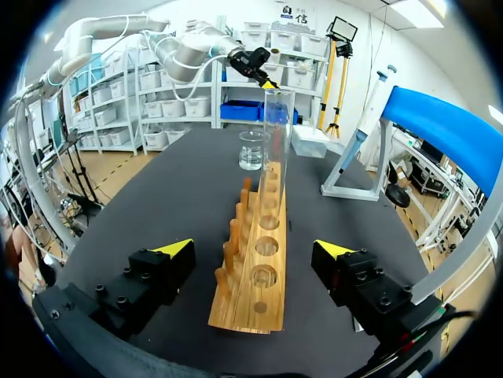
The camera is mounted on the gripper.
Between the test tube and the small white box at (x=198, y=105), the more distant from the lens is the small white box.
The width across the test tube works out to 2 centimeters.
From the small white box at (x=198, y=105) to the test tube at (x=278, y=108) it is 191 centimeters.
